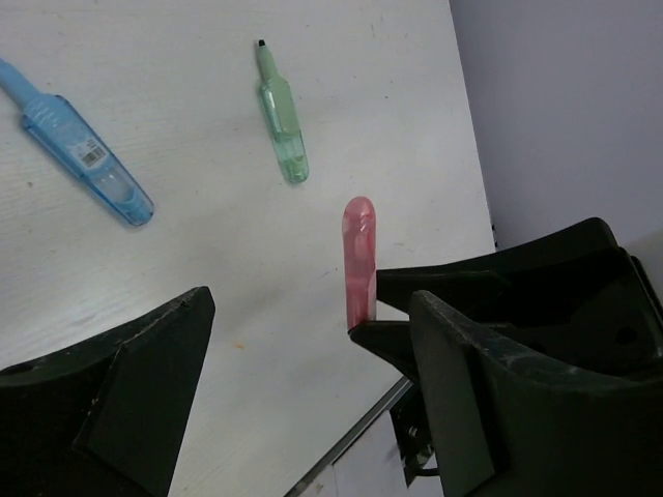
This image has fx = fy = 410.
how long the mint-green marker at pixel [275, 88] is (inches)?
4.6 in.
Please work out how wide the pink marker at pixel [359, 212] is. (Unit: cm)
1.3 cm.
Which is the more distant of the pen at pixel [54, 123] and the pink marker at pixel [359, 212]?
The pen.
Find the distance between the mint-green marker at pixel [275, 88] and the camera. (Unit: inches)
12.8 in.
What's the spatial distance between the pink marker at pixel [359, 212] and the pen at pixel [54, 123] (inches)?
7.1 in.
